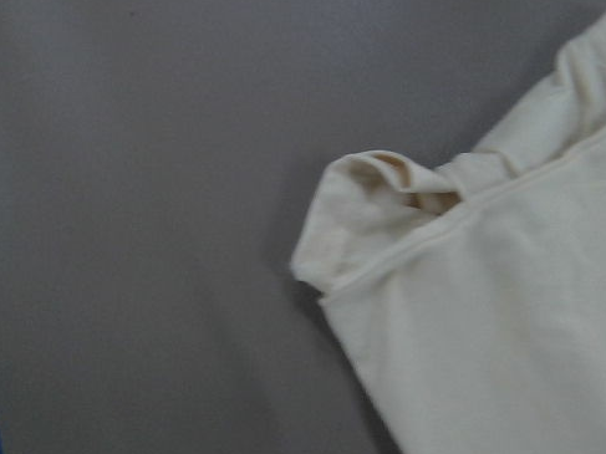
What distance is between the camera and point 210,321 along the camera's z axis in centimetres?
24.7

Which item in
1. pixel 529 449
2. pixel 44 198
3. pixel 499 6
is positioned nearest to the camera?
pixel 529 449

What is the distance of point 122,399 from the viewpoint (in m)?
0.239

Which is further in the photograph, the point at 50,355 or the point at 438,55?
the point at 438,55

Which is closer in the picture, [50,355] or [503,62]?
[50,355]

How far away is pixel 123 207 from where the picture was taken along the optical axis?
10.29 inches

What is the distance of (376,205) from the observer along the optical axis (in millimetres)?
260

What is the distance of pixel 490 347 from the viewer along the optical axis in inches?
9.55

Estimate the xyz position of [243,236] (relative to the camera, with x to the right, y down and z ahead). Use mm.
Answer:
(-27, 4, 257)

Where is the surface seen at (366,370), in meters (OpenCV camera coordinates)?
(0.026, 0.058, 0.241)

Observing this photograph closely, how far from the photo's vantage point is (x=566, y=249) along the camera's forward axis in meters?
0.253

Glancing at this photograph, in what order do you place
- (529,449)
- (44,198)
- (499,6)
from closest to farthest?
(529,449), (44,198), (499,6)

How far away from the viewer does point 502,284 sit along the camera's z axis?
25.0 cm

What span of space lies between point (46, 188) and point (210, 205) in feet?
0.257

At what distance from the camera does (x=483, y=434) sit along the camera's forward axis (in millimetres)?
234

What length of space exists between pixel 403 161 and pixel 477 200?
37 millimetres

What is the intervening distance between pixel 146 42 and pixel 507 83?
177 mm

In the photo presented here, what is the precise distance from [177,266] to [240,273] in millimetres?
28

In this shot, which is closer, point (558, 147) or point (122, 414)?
point (122, 414)

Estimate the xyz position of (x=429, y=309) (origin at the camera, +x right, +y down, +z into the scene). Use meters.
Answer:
(0.053, 0.034, 0.247)

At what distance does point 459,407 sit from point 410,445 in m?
0.025

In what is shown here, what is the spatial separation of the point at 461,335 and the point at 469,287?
2.0 cm

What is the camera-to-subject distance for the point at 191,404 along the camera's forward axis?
23.8 centimetres
